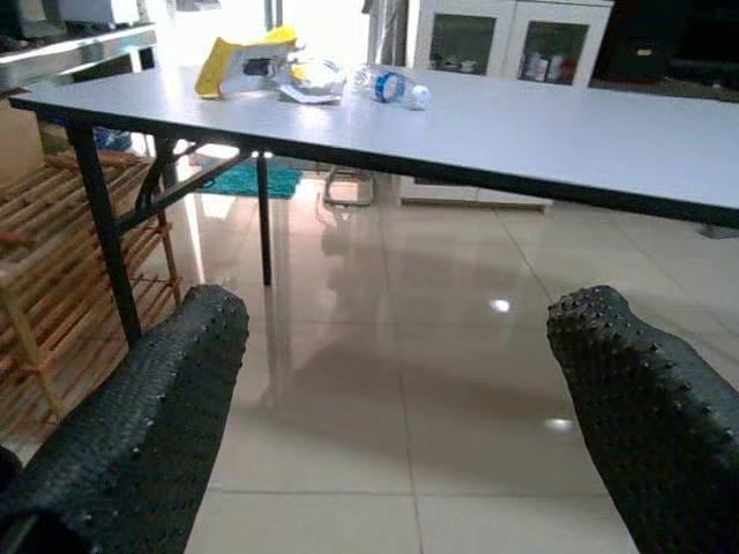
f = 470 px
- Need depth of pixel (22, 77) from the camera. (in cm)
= 103.1
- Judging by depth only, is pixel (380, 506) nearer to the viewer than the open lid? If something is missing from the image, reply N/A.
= N/A
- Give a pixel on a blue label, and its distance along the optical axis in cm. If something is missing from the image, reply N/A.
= (390, 88), 75.5 cm
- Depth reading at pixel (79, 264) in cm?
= 100.4
